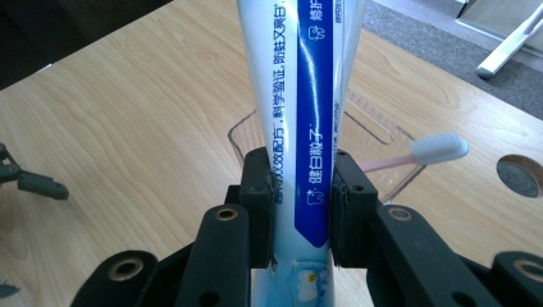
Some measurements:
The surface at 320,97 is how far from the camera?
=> 8.1 centimetres.
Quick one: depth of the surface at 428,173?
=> 29.3 centimetres.
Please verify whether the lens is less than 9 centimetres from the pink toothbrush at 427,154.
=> No.
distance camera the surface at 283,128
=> 8.3 centimetres.
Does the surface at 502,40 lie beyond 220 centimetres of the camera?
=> No.
